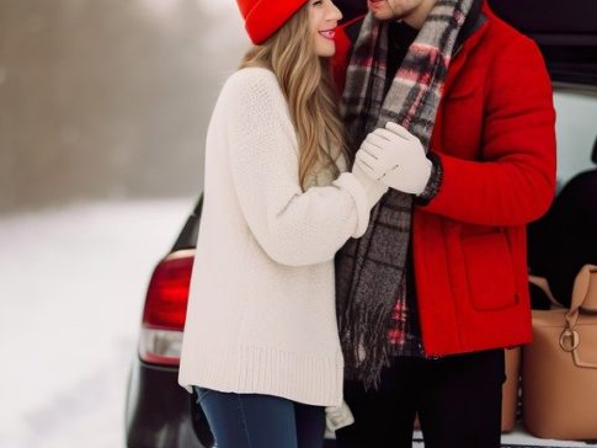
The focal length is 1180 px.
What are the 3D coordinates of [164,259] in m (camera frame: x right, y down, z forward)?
(-0.36, 0.09, 3.13)

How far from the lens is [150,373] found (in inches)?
120

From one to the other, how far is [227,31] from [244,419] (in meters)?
40.2

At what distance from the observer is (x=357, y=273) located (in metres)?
2.58

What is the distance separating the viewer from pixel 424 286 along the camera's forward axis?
2.57 meters

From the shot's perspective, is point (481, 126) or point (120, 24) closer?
point (481, 126)

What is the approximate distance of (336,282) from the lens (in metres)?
2.63

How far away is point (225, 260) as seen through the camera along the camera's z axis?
2.43 metres

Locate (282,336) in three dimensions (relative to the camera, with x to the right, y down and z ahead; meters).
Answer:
(-0.03, 0.23, 2.43)

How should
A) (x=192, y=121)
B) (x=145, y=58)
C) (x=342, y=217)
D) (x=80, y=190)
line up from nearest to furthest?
(x=342, y=217)
(x=80, y=190)
(x=145, y=58)
(x=192, y=121)

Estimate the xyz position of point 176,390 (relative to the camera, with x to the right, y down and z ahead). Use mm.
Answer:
(-310, 424, 2989)

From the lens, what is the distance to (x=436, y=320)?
255 centimetres

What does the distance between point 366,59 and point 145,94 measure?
28.9m

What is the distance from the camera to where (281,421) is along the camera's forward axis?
97.6 inches

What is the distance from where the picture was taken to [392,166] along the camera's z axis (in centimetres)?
236

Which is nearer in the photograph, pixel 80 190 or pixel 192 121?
pixel 80 190

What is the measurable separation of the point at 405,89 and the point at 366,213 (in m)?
0.29

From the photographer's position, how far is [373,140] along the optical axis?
2.38 m

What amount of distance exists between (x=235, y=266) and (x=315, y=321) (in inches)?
8.3

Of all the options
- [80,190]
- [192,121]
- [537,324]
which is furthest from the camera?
[192,121]

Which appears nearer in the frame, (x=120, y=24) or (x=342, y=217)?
(x=342, y=217)

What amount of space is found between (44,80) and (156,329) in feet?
59.4

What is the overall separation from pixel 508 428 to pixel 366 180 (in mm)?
1138
